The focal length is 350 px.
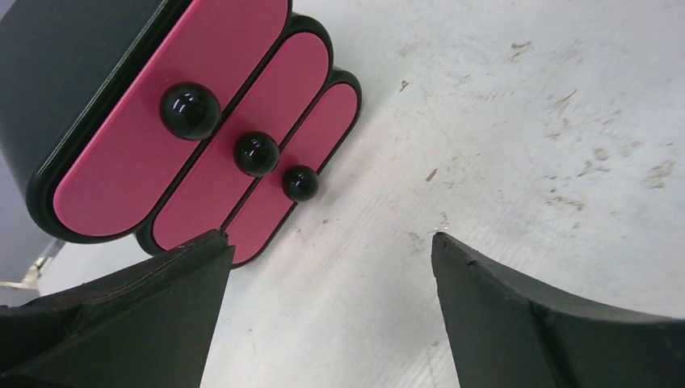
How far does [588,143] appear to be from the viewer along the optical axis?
0.778 ft

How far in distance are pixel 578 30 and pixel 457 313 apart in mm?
266

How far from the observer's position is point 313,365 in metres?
0.271

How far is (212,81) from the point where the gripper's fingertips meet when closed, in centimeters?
11.5

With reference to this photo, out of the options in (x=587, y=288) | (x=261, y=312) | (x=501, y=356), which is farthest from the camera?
(x=261, y=312)

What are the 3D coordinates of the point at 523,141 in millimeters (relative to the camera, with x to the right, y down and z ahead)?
(135, -42, 256)

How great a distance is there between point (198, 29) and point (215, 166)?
0.279 ft

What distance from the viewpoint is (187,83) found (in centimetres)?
17.9

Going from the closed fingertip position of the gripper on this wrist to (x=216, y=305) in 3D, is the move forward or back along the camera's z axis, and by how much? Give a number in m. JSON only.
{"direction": "back", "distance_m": 0.018}

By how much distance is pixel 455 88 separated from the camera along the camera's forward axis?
29.3 cm

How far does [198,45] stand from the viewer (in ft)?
0.588

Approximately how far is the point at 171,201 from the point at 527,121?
25.7 centimetres

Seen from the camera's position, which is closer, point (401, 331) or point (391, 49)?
point (401, 331)

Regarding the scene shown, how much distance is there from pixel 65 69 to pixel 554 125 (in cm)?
30.9

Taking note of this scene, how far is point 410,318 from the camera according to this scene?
0.252 m

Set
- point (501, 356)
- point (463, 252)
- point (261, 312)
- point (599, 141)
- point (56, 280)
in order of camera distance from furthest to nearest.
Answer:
1. point (56, 280)
2. point (261, 312)
3. point (599, 141)
4. point (463, 252)
5. point (501, 356)

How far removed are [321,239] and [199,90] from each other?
163 mm

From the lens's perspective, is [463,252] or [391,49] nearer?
[463,252]

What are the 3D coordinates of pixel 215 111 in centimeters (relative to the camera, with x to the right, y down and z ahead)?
(-6.6, -4.6, 18.5)

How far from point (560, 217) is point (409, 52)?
0.635ft

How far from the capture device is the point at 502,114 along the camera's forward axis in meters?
0.269

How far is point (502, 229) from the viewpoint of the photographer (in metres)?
0.244

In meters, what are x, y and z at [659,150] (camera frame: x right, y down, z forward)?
(0.202, -0.030, 0.219)

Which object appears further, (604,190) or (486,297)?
(604,190)

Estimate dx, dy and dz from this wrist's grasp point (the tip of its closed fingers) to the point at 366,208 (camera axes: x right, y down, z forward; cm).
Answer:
(2.7, -0.8, 14.4)

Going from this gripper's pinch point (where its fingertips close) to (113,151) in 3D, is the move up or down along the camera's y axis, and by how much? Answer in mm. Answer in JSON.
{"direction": "up", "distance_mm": 41}

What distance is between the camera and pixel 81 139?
168mm
